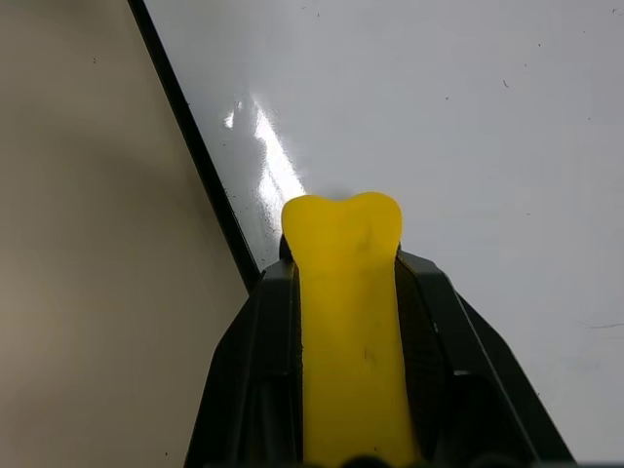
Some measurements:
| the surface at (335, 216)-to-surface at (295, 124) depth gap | 0.027 metres. |
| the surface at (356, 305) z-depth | 0.087 metres. |
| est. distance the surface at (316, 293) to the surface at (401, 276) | 0.020 metres. |
